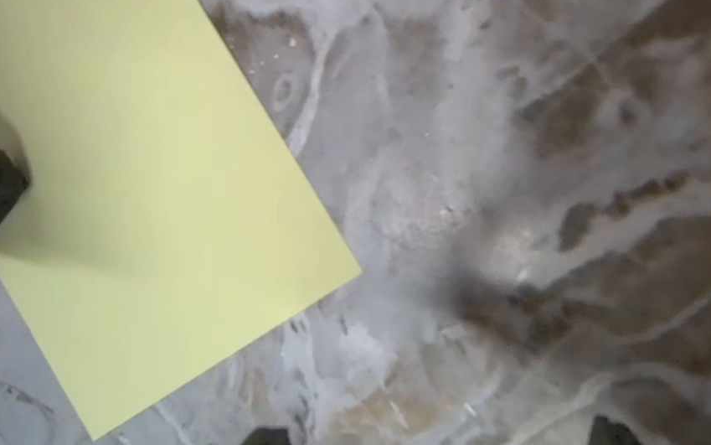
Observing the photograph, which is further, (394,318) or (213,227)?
(213,227)

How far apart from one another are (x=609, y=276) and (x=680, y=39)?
0.040 meters

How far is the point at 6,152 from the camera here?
7.73 inches

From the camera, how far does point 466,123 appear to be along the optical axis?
10.1 cm

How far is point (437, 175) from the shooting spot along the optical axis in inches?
4.27

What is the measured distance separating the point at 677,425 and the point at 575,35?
6.7 centimetres

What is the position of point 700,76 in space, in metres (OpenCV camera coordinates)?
(0.052, -0.020, 0.076)

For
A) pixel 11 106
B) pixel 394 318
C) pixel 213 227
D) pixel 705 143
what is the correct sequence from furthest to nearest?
pixel 11 106 → pixel 213 227 → pixel 394 318 → pixel 705 143

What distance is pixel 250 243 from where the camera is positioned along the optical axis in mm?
145

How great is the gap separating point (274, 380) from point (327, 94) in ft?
0.249

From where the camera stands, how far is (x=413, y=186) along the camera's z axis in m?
0.112

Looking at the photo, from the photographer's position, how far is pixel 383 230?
121mm

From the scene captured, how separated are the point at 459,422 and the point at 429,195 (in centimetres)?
4.8

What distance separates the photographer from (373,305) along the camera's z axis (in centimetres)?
13.0

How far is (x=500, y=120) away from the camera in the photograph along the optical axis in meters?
0.097

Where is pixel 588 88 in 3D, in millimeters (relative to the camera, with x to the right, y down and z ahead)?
(38, -20, 86)

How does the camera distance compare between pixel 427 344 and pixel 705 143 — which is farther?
pixel 427 344

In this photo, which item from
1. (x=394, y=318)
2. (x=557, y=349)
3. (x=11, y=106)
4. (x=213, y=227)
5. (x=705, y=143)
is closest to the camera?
(x=705, y=143)

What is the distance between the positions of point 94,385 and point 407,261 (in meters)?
0.140

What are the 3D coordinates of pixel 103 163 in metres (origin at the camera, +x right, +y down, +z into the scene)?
(-0.068, -0.017, 0.168)

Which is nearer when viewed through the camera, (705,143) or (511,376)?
(705,143)

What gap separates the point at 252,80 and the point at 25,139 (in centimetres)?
9.7

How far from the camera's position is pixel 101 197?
0.572 ft
